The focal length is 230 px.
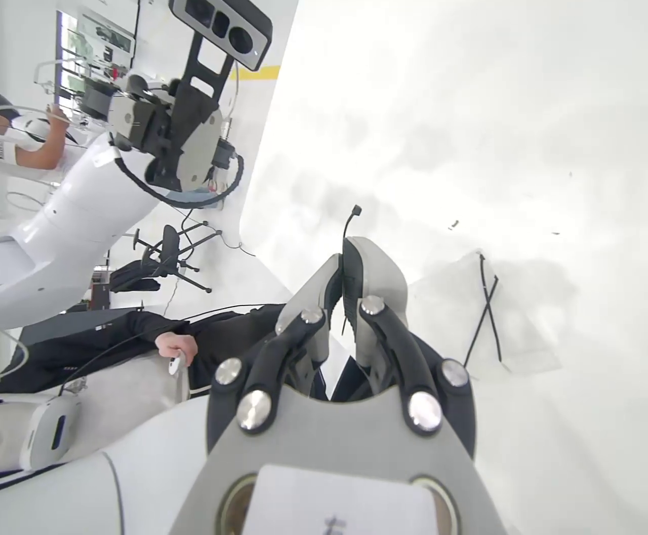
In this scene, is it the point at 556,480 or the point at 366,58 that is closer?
the point at 556,480

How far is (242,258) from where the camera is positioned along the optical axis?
2016 millimetres

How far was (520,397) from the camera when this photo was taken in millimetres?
182

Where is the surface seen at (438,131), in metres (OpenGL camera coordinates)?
(0.104, 0.130, -0.246)

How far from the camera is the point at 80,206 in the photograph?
0.271m

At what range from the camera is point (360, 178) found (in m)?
0.313

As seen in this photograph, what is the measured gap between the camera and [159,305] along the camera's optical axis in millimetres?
3353

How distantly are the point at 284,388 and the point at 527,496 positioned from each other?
0.798ft

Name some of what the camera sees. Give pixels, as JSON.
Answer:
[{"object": "clear sheet", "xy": [526, 325]}, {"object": "zip tie", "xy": [356, 211]}]

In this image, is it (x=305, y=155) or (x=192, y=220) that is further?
(x=192, y=220)

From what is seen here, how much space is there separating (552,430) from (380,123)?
0.347 meters

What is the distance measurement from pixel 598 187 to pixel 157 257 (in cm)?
293.7

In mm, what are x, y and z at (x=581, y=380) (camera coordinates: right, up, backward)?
(170, -93, -161)

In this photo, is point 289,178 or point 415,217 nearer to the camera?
point 415,217

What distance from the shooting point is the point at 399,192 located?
0.271m

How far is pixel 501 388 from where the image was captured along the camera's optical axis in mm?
189

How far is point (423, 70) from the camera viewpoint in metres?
0.265

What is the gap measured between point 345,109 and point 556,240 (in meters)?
0.314
